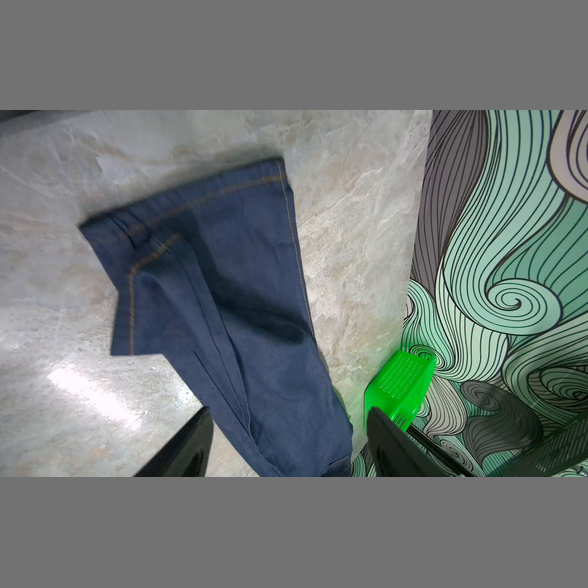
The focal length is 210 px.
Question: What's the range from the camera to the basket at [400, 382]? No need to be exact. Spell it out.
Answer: Five hundred eighty millimetres.

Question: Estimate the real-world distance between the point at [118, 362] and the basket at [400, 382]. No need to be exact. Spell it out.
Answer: Six hundred thirty-five millimetres.

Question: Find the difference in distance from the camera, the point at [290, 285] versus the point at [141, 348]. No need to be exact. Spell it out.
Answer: Eighty-three millimetres.

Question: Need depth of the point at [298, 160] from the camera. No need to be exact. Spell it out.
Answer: Two hundred six millimetres.

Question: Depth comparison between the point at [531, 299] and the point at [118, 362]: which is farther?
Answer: The point at [531, 299].

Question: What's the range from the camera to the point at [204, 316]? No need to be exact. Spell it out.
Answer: One hundred eighty-five millimetres.

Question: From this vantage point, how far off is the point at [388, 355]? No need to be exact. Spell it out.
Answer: Six hundred forty-five millimetres.

